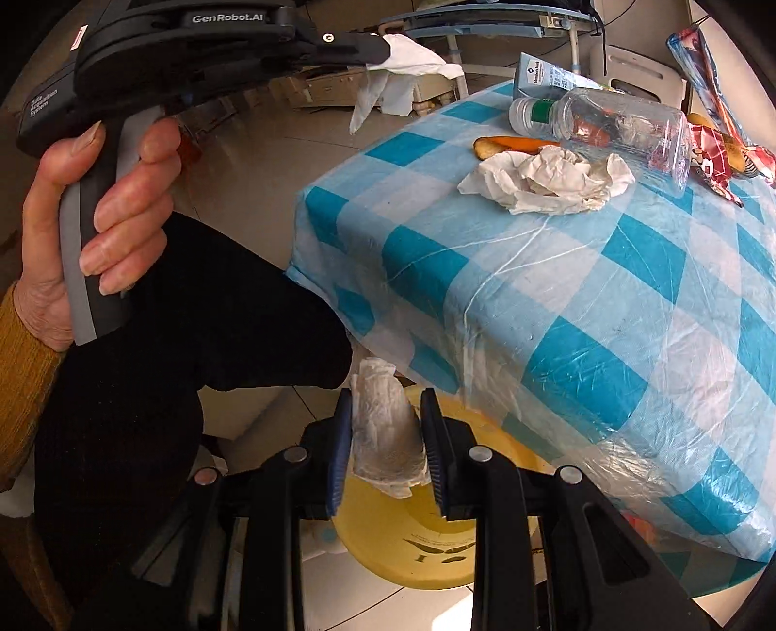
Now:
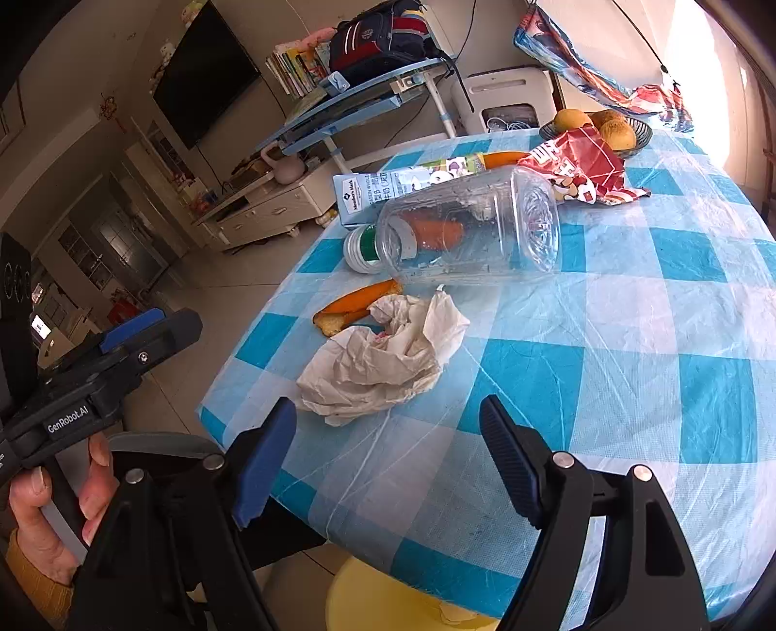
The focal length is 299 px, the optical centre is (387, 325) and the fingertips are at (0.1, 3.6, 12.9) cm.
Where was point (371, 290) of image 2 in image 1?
[535, 141]
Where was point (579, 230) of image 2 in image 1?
[689, 191]
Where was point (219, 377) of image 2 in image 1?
[339, 168]
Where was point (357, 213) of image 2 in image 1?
[535, 86]
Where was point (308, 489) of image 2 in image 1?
[459, 257]
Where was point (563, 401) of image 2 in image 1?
[672, 274]
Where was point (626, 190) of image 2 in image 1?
[728, 191]
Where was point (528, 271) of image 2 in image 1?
[667, 183]
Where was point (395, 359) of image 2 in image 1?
[581, 176]
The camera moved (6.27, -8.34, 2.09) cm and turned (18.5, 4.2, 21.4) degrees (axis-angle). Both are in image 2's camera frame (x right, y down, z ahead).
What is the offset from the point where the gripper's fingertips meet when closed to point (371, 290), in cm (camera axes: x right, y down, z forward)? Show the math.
In image 1: (535, 141)
Lens distortion: too large to triangulate
Depth by eye: about 20.5 cm
Right of the camera = (x - centre x) * depth / focal length = (371 - 387) * 20.5 / 299 = -1.1 cm
Down from the camera = (y - centre y) * depth / focal length = (290 - 325) * 20.5 / 299 = -2.4 cm
From the fingertips = (right, down, depth) - fingertips = (-1.1, -2.4, 20.5) - (0.1, 3.6, 12.9) = (-1.2, -6.0, 7.6) cm
If I closed now, would that point be between the fingertips? no
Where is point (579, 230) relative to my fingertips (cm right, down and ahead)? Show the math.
In image 1: (689, 191)
Lens distortion: too large to triangulate
Depth by eye: about 17.6 cm
Right of the camera: about 13.9 cm
Down from the camera: about -6.9 cm
From the fingertips = (right, down, depth) - fingertips = (13.9, -6.9, 17.6) - (0.1, 3.6, 12.9) = (13.8, -10.5, 4.7) cm
If I closed now, would that point be between the fingertips? no
